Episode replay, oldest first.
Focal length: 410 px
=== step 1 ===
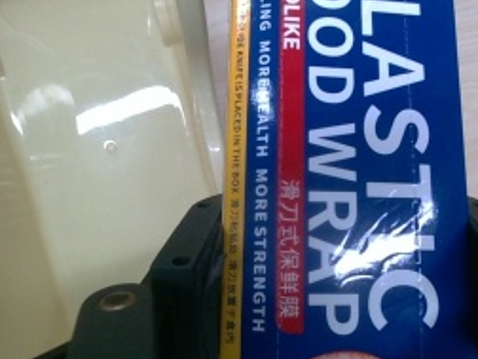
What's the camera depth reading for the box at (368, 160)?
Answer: In camera coordinates, the box at (368, 160) has a depth of 0.090 m.
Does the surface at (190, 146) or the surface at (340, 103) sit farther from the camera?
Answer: Of the surface at (190, 146) and the surface at (340, 103), the one sitting further away is the surface at (190, 146).
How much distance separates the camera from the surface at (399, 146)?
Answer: The photo places the surface at (399, 146) at a depth of 0.090 m.
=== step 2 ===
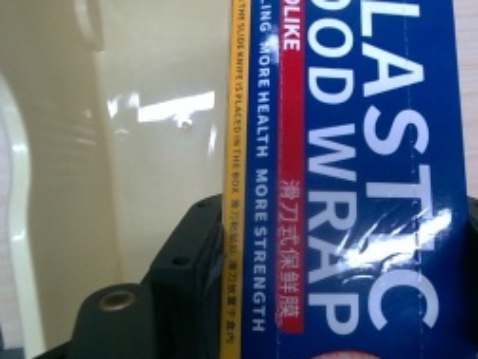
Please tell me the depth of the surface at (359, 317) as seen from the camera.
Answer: The scene depth at the surface at (359, 317) is 0.080 m.
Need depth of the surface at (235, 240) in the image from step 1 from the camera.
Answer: The distance from the camera to the surface at (235, 240) in the image from step 1 is 0.088 m.
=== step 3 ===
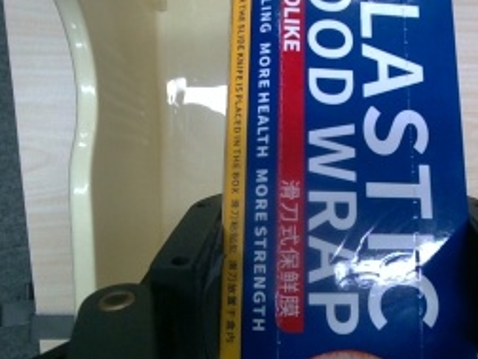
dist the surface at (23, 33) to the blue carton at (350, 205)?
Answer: The distance of the surface at (23, 33) from the blue carton at (350, 205) is about 0.341 m.
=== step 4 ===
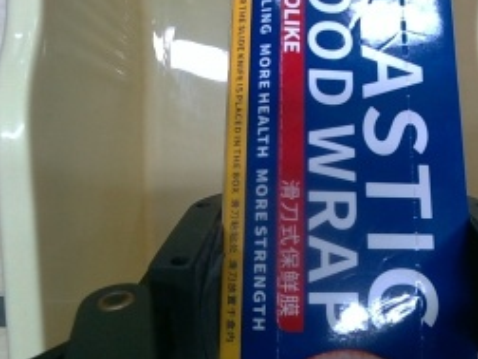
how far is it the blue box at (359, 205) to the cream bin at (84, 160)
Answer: The cream bin at (84, 160) lies at a distance from the blue box at (359, 205) of about 0.118 m.
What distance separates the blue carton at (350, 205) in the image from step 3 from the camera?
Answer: The range from the camera to the blue carton at (350, 205) in the image from step 3 is 0.087 m.
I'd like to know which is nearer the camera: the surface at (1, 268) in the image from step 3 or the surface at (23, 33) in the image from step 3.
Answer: Of the surface at (1, 268) in the image from step 3 and the surface at (23, 33) in the image from step 3, the one in front from the camera's view is the surface at (23, 33) in the image from step 3.
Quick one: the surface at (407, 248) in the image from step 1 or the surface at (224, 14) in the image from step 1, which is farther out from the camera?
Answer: Depth comparison of the surface at (224, 14) in the image from step 1 and the surface at (407, 248) in the image from step 1: the farther is the surface at (224, 14) in the image from step 1.
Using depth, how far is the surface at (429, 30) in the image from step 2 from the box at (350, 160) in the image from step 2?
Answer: Measured point to point, the surface at (429, 30) in the image from step 2 and the box at (350, 160) in the image from step 2 are 0.042 m apart.
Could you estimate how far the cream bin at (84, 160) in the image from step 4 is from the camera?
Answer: The cream bin at (84, 160) in the image from step 4 appears at a camera distance of 0.168 m.
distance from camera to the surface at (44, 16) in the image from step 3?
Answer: In camera coordinates, the surface at (44, 16) in the image from step 3 has a depth of 0.346 m.
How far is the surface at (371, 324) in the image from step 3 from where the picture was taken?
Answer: The distance from the camera to the surface at (371, 324) in the image from step 3 is 0.080 m.
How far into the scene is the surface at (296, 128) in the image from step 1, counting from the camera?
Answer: From where the picture was taken, the surface at (296, 128) in the image from step 1 is about 0.092 m away.
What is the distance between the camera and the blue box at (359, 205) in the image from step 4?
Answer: Relative to the camera, the blue box at (359, 205) in the image from step 4 sits at a depth of 0.087 m.
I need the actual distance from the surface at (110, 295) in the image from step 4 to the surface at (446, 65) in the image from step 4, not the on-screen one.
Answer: The distance of the surface at (110, 295) in the image from step 4 from the surface at (446, 65) in the image from step 4 is about 0.089 m.
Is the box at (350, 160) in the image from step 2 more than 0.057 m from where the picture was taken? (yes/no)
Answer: yes
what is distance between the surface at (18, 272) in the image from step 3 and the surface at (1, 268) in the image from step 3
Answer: The 3D distance between the surface at (18, 272) in the image from step 3 and the surface at (1, 268) in the image from step 3 comes to 0.037 m.
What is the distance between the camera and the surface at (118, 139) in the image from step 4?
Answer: The surface at (118, 139) in the image from step 4 is at a depth of 0.221 m.
